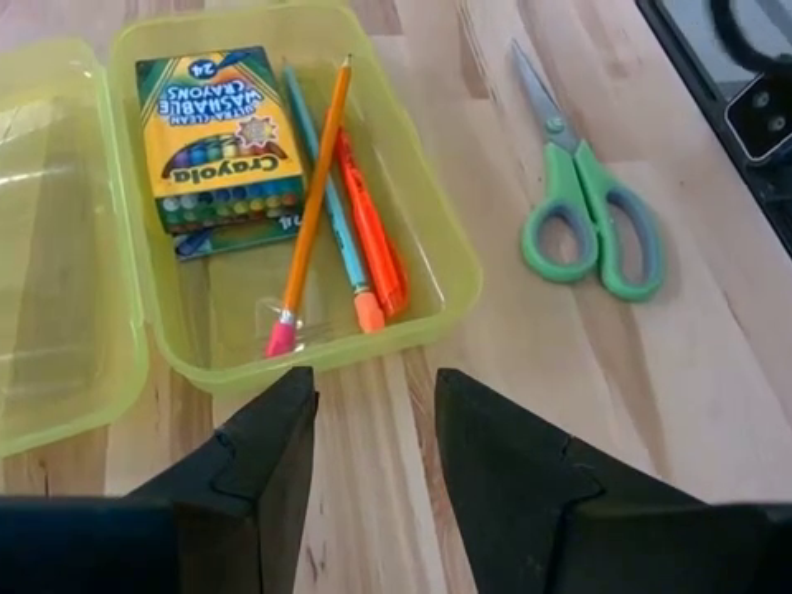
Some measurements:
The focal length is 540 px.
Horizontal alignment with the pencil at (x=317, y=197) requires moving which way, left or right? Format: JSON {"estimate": "left"}
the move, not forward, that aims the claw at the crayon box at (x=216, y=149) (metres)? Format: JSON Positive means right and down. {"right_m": -0.069, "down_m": -0.036}
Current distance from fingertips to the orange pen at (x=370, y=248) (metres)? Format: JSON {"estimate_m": 0.156}
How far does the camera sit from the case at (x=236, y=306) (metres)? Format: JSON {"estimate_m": 0.250}
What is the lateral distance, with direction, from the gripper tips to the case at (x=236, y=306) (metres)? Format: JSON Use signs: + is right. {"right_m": -0.057}
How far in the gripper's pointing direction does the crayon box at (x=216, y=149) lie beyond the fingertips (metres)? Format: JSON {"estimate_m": 0.174}
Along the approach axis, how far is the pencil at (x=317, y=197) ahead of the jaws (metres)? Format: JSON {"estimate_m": 0.173}
